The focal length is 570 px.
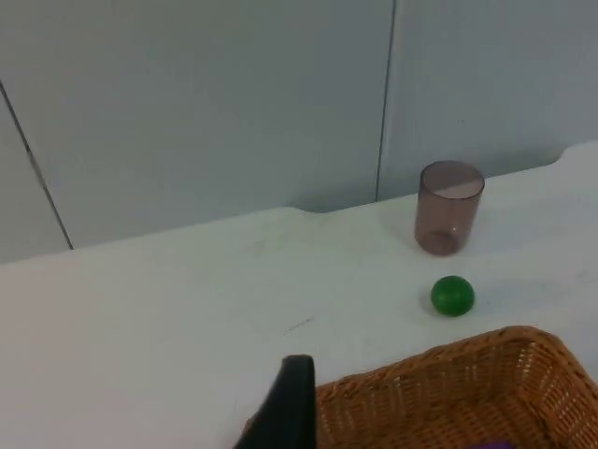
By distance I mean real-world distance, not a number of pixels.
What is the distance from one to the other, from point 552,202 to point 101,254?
0.588 metres

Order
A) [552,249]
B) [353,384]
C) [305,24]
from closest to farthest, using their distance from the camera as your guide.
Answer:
[353,384], [305,24], [552,249]

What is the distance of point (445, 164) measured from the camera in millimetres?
668

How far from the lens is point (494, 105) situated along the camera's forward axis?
0.757 metres

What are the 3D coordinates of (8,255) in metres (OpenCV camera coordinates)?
(-0.363, 0.026, 0.715)

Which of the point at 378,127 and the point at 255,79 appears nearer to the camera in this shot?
the point at 255,79

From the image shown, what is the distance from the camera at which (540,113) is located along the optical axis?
0.791 m

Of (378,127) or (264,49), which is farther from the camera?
(378,127)

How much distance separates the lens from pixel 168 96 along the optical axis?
62.5cm

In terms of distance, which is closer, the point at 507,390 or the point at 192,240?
the point at 507,390

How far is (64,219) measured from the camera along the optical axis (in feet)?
2.297

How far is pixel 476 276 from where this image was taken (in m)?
0.673

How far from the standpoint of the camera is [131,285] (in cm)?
67.7

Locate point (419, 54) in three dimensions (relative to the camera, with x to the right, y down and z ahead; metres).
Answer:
(0.135, -0.209, 0.671)

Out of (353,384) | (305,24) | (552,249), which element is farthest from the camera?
(552,249)

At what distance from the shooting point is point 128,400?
0.565 m

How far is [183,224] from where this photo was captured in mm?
753

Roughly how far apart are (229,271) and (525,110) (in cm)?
45.2

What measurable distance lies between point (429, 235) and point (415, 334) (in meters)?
0.127

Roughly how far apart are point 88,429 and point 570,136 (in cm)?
73.7

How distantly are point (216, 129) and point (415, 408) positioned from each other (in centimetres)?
37.4

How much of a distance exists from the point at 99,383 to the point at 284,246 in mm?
265

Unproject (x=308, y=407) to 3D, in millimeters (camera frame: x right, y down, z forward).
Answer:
(1, 39, 131)
